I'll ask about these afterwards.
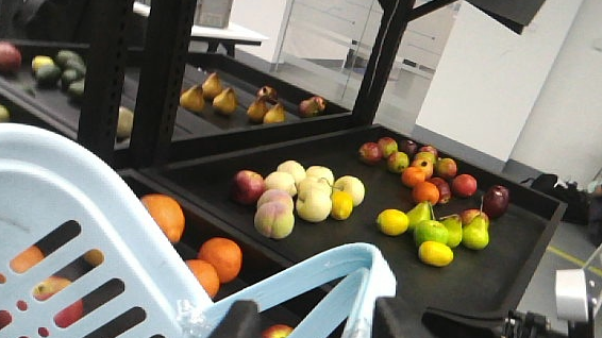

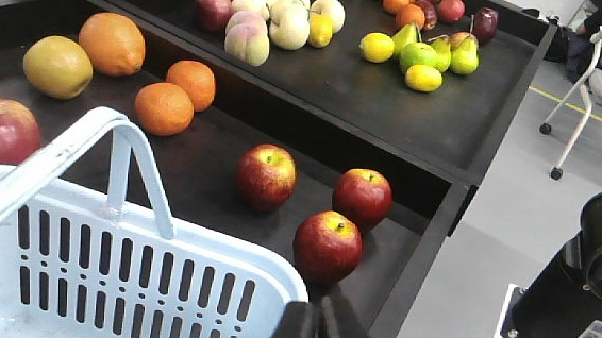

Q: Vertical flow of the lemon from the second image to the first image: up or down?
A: down
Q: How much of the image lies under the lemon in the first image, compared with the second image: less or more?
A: less
